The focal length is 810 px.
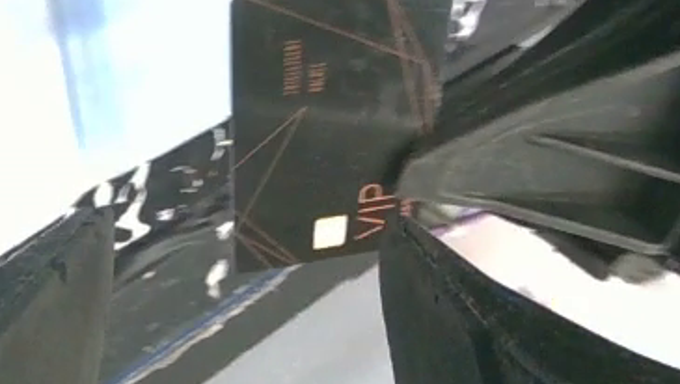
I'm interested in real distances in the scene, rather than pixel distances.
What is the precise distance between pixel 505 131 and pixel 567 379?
0.468 ft

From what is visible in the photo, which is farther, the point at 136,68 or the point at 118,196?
the point at 118,196

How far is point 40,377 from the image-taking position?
101 mm

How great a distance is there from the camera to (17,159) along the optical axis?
0.261 m

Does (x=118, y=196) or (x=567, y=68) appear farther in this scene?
(x=118, y=196)

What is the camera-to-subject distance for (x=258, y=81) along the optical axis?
0.185 meters

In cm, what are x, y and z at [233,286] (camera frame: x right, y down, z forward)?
(-5.9, 5.1, 44.4)

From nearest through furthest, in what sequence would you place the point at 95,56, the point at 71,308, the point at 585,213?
the point at 71,308, the point at 585,213, the point at 95,56

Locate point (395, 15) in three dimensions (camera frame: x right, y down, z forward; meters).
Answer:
(0.012, -0.041, 0.186)

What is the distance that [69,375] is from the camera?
11.7cm

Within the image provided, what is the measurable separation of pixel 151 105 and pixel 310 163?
11.3 cm

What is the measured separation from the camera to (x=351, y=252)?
0.229m

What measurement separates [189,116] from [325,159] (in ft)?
0.410

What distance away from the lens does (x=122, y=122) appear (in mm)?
288

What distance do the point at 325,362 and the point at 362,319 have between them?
0.042m

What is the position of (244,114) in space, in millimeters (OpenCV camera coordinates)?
(-23, -18, 189)

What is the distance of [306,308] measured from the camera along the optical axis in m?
0.524

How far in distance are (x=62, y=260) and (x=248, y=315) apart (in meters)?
0.361

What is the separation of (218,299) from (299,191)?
0.804 ft

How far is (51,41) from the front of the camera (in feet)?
0.802

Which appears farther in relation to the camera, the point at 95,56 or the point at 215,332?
the point at 215,332

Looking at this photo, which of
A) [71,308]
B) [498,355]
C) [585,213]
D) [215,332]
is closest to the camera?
[498,355]

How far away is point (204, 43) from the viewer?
295 mm
